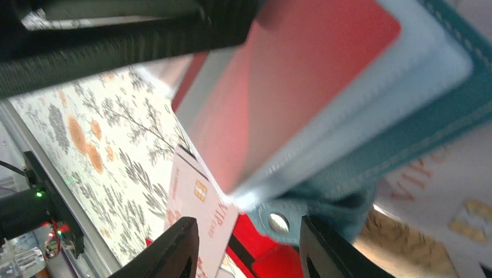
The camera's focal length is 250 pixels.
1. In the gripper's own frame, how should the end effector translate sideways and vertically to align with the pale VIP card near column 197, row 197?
left by 0.033 m, down by 0.022 m
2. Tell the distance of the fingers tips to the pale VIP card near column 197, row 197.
0.062 m
